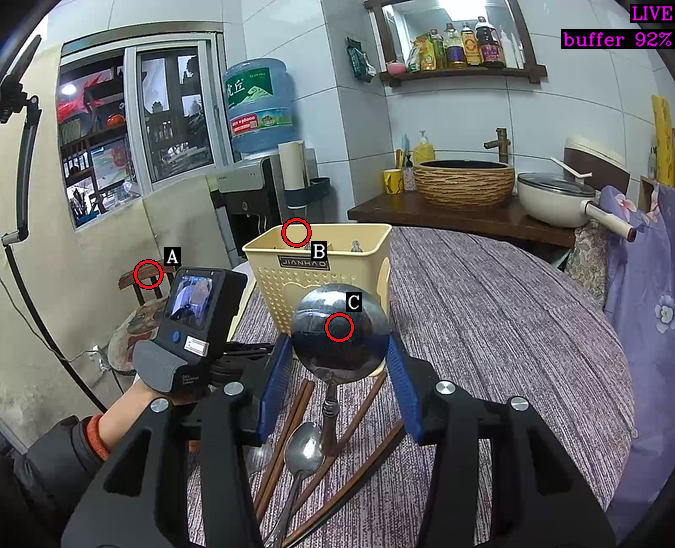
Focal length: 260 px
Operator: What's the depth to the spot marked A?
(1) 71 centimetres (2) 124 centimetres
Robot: (1)
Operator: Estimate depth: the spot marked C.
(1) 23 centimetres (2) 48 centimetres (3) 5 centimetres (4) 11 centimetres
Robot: (4)
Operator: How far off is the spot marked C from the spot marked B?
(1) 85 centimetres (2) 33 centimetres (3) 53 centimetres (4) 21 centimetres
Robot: (4)
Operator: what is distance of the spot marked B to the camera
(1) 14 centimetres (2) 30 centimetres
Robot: (2)
